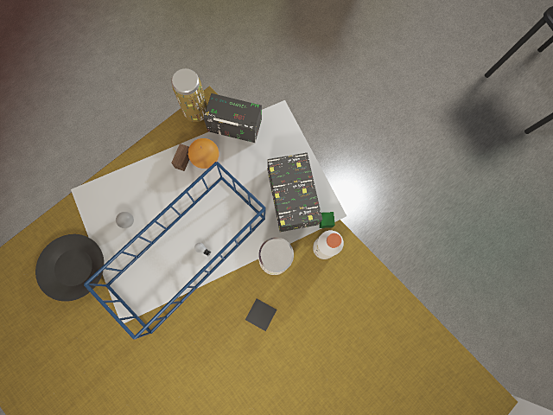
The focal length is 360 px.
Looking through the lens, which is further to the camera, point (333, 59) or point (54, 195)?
point (333, 59)

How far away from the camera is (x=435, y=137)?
191.0 cm

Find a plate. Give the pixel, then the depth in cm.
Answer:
(68, 267), 83.1 cm

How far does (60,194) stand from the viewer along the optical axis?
1753 mm

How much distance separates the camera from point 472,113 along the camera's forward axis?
1.953m

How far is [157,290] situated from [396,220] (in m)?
1.306

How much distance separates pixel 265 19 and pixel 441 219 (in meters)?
1.456

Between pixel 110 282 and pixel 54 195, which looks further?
pixel 54 195

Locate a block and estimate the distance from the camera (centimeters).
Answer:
(181, 157), 87.1 centimeters

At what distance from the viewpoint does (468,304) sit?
1.711 meters

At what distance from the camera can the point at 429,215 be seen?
1807 mm

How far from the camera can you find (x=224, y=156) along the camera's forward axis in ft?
3.003

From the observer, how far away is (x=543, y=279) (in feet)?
5.758

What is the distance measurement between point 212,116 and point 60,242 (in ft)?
1.508

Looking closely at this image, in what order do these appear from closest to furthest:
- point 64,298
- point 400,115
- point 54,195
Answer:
point 64,298 < point 54,195 < point 400,115

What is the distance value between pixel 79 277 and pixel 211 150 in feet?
1.386

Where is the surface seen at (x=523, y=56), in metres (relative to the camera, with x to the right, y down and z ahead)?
(1.411, -0.862, 2.054)

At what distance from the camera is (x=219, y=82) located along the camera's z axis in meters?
1.933

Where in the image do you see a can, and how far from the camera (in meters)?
[276, 256], 0.752 meters

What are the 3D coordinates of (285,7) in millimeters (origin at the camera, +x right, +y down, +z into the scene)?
(52, -1150, 2064)

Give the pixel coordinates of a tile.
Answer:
(261,315)
